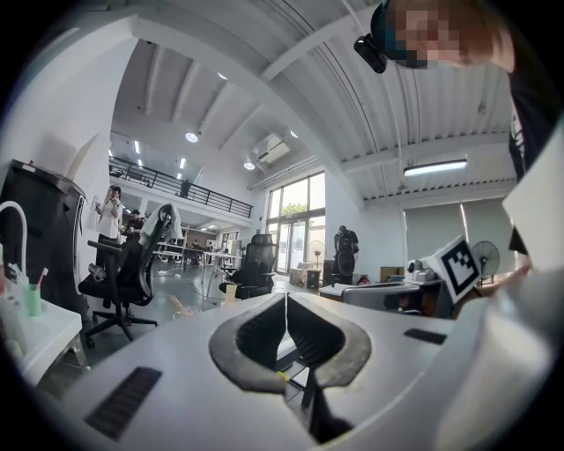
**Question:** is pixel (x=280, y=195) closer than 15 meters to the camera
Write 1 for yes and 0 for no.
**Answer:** 1

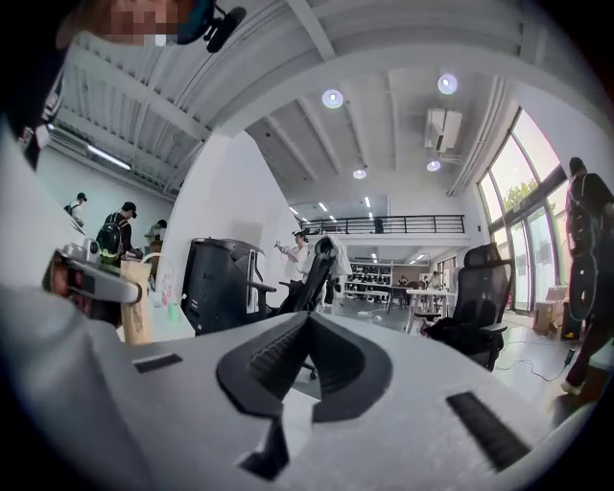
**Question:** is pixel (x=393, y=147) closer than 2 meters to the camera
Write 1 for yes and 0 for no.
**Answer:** 0

